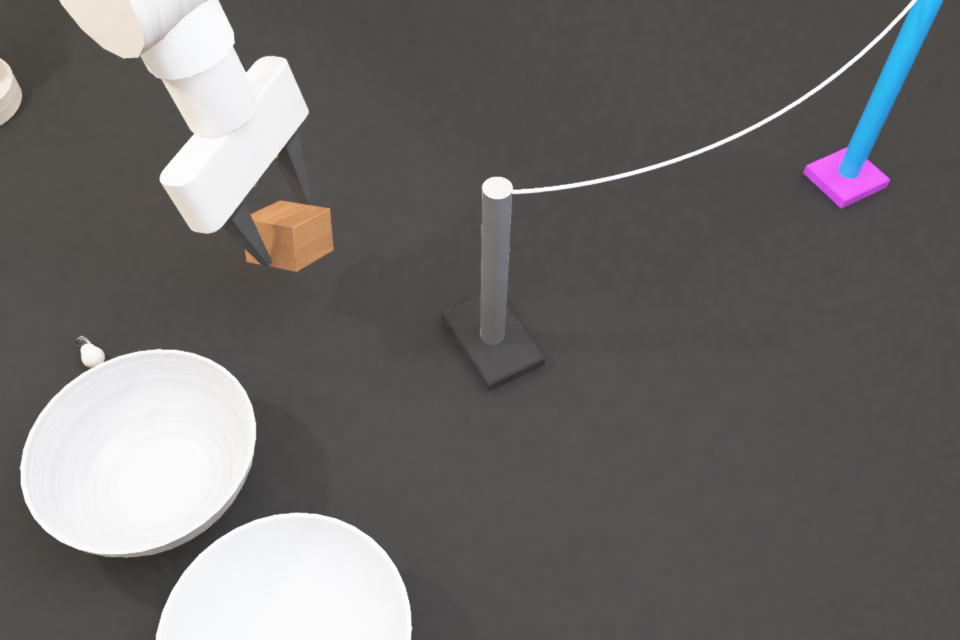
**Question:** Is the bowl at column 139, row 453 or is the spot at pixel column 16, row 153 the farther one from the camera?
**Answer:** spot at pixel column 16, row 153

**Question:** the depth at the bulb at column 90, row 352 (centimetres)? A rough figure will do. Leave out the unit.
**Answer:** 84

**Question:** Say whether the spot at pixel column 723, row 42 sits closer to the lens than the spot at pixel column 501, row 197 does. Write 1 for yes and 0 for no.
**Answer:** 0

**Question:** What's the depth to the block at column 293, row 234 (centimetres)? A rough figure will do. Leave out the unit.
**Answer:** 78

